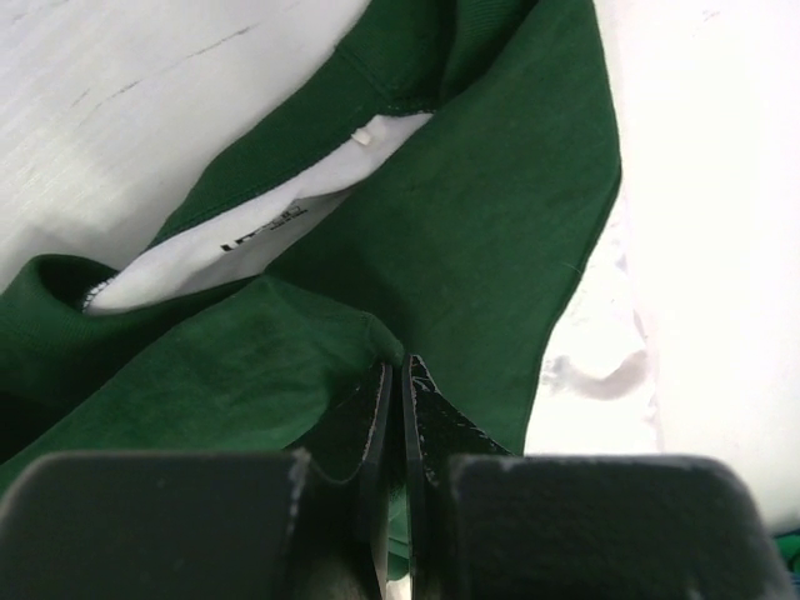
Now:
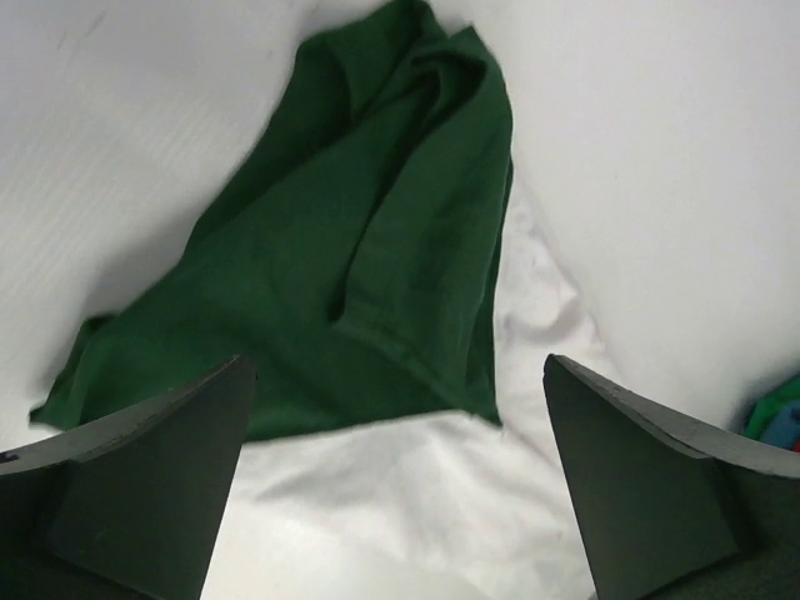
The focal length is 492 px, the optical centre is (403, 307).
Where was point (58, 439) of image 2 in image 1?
on the gripper
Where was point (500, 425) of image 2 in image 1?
hidden
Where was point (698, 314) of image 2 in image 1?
hidden
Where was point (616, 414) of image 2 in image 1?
on the gripper
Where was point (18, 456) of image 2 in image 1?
on the gripper
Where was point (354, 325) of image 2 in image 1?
hidden
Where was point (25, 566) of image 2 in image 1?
on the gripper
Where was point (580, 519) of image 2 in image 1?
on the gripper
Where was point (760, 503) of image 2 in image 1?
on the gripper
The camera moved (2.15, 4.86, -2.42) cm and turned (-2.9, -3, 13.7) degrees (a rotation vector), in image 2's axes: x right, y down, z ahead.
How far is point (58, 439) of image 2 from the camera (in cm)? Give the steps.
Same point in image 1: it moves with the camera, so can't triangulate
Estimated depth ≈ 8.5 cm
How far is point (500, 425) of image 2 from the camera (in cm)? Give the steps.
Same point in image 1: hidden, so can't triangulate
Estimated depth ≈ 36.7 cm
